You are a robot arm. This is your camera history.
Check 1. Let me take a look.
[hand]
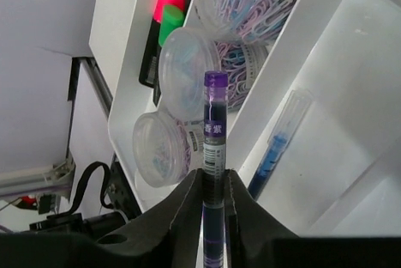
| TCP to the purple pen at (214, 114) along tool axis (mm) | 11 |
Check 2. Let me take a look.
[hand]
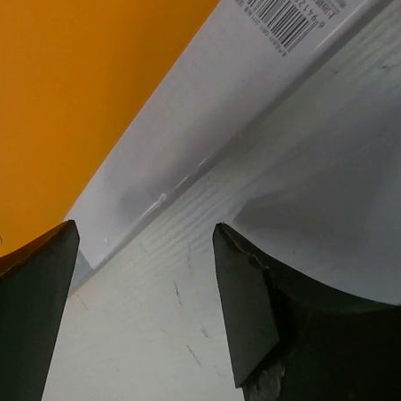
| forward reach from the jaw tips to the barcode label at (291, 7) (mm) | 22 |
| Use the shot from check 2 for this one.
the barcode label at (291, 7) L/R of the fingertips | right |
